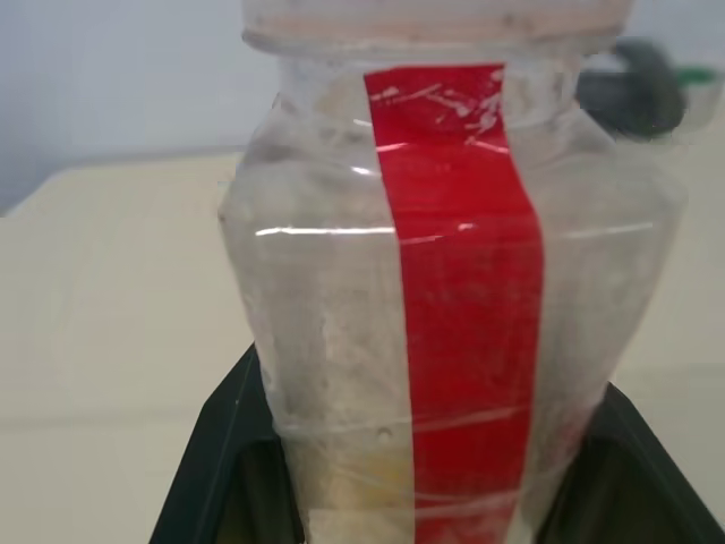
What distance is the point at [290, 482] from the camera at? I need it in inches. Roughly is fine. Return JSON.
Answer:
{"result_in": 3}
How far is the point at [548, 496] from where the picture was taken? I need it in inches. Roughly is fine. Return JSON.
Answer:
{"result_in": 3}
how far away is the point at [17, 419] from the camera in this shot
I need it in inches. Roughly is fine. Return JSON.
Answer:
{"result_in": 9}
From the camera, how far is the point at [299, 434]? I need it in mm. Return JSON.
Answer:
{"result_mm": 65}
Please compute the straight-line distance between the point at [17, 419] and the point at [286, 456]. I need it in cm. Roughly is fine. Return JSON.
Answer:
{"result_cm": 25}
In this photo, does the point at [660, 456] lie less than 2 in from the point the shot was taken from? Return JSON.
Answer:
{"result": false}
